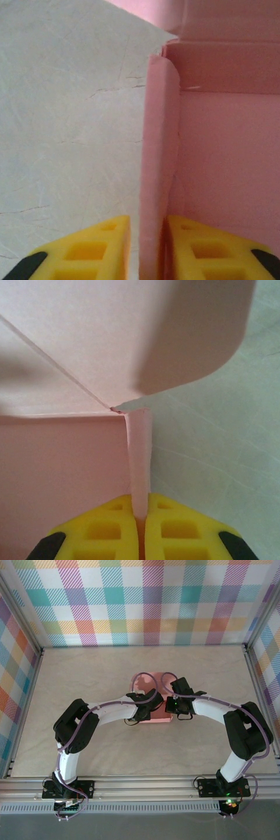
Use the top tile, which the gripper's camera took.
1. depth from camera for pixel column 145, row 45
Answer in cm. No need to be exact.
11 centimetres
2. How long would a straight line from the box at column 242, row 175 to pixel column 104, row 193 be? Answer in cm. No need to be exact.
7 centimetres
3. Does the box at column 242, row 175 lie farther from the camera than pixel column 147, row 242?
yes
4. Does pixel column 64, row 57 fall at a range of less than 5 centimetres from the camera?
no
